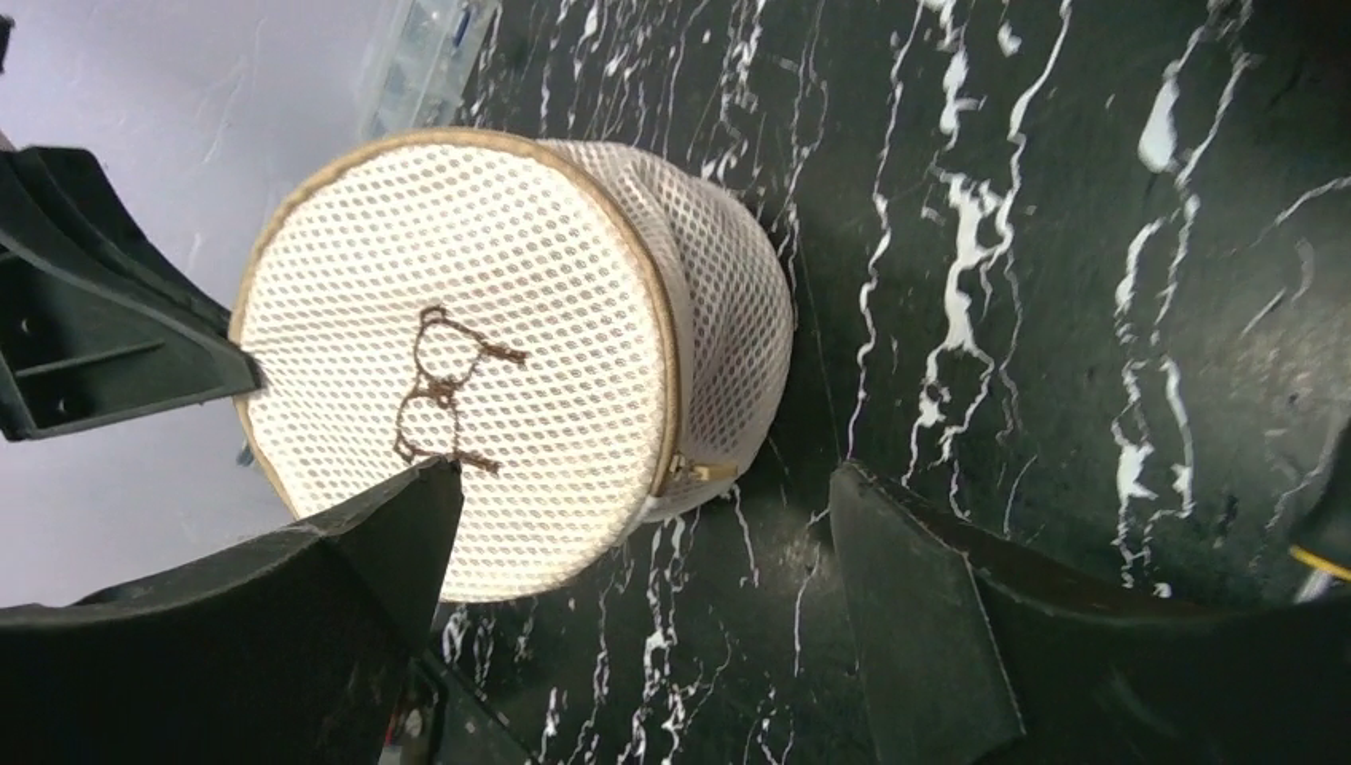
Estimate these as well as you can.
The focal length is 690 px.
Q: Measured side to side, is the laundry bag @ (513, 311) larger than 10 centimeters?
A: Yep.
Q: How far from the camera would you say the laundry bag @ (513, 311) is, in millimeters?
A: Roughly 216 millimeters.
